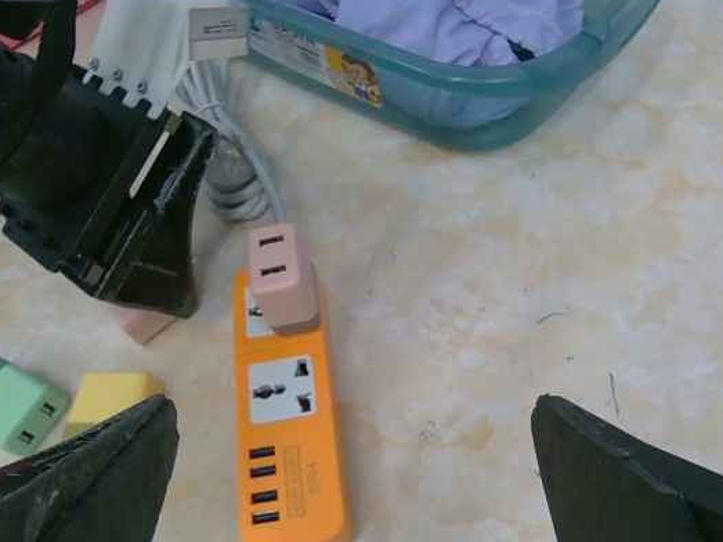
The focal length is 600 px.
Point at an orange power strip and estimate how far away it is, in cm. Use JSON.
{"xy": [295, 513], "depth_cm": 27.3}
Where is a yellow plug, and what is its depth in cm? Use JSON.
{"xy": [112, 390], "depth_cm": 31.9}
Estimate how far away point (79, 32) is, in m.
0.533
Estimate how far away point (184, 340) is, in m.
0.361
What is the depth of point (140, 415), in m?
0.126
